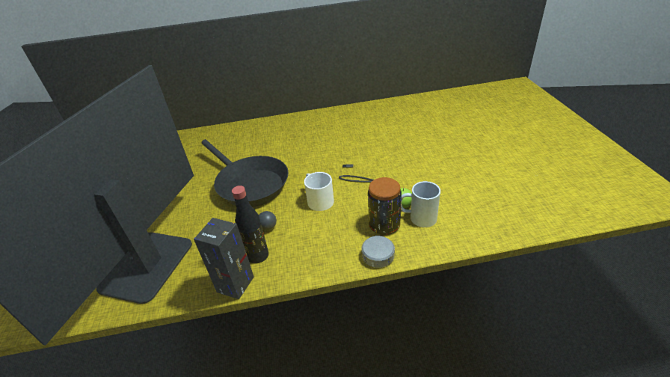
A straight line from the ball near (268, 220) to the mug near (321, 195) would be 17cm long.
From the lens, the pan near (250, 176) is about 135cm away.
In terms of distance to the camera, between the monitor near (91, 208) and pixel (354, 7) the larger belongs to pixel (354, 7).
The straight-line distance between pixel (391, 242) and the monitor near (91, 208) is 71cm.
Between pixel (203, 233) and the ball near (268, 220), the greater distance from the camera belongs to the ball near (268, 220).
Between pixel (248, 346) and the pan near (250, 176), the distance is 85cm.
